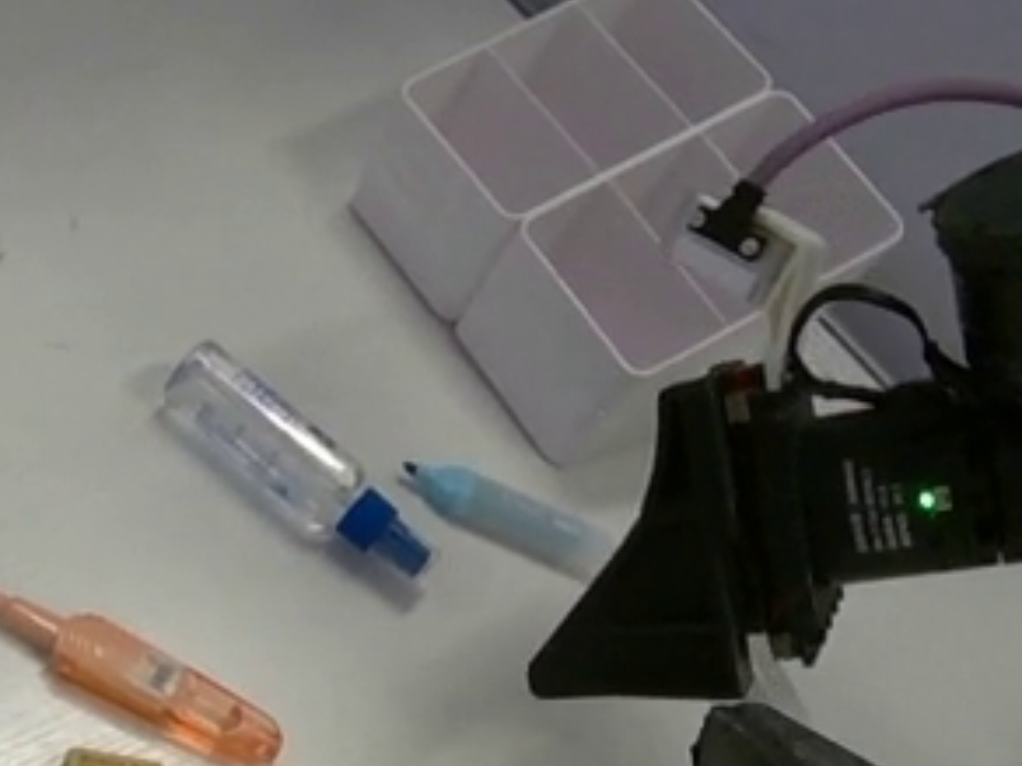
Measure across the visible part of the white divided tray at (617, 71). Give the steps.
Physical span ~ 19.6 cm
Opposite edges: (379, 239), (699, 5)
Apparent span = sqrt((699 - 379)**2 + (239 - 5)**2) = 396 px
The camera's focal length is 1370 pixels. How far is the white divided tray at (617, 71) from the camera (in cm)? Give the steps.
Distance = focal length * physical span / apparent span = 1370 * 19.6 / 396 = 67.8 cm
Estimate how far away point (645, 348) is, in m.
0.63
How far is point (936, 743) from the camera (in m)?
0.64
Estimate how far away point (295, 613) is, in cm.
53.2
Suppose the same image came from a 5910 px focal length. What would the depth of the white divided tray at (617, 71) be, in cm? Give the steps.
Distance = focal length * physical span / apparent span = 5910 * 19.6 / 396 = 292.5 cm
